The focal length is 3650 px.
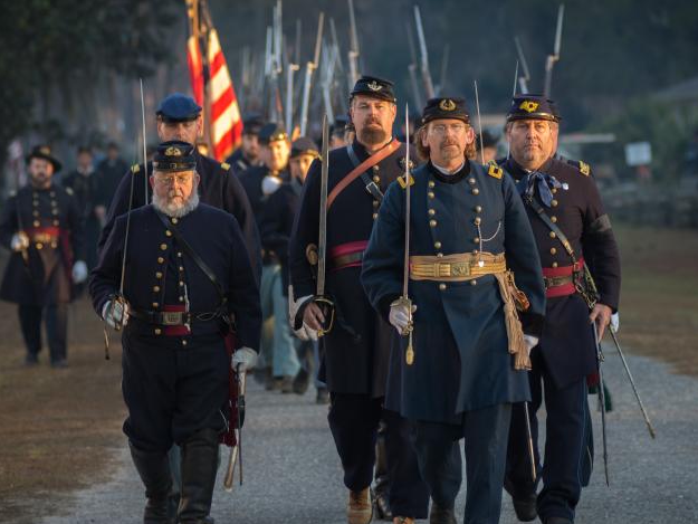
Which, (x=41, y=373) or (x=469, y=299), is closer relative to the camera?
(x=469, y=299)

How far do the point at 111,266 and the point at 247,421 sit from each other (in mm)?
8295

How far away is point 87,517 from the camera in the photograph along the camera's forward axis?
1727cm

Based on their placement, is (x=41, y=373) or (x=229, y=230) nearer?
(x=229, y=230)

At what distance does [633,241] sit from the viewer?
7204 cm

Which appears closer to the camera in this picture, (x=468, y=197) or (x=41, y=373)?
(x=468, y=197)

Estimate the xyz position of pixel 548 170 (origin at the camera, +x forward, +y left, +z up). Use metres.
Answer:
(16.64, -0.91, 0.42)

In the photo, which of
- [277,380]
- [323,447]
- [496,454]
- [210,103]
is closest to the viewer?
[496,454]

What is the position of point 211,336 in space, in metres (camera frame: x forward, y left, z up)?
(15.25, 0.57, -0.31)

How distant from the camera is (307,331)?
16376 millimetres

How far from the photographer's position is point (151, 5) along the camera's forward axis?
234 ft

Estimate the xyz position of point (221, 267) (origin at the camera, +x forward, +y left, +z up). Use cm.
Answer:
(1534, 54, -2)

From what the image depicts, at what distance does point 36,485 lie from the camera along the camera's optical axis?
19.2 metres

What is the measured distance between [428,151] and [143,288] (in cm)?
137

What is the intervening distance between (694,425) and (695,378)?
529cm

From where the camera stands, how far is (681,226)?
77.5 meters

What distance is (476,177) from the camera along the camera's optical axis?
1465 cm

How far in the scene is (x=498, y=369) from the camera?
14.2 meters

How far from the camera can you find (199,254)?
15237 mm

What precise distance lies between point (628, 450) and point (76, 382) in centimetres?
932

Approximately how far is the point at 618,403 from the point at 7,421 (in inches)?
164

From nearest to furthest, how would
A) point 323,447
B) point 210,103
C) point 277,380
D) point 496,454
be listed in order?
point 496,454, point 323,447, point 277,380, point 210,103

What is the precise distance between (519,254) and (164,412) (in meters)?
1.67
